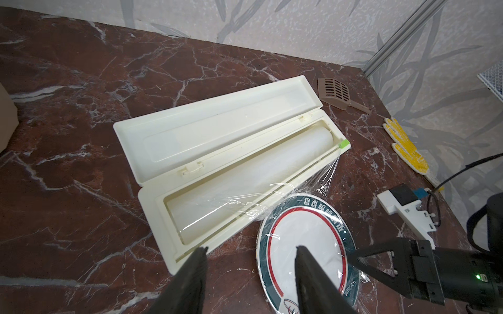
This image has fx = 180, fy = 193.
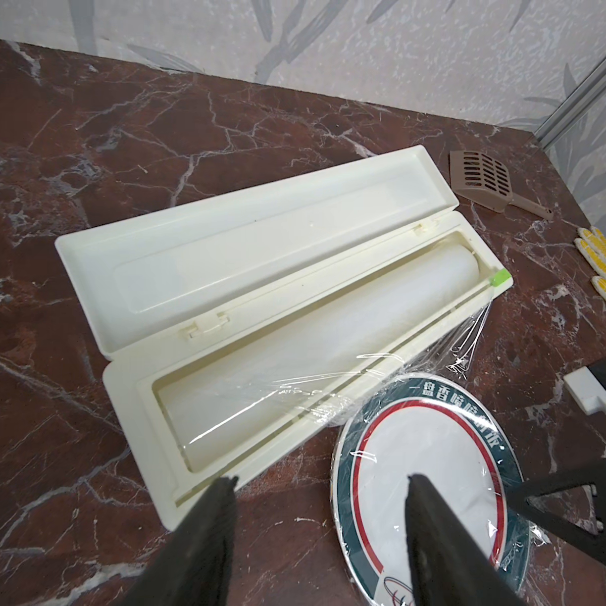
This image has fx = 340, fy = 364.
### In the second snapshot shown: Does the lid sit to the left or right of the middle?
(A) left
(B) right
A

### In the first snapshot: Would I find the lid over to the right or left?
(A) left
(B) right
A

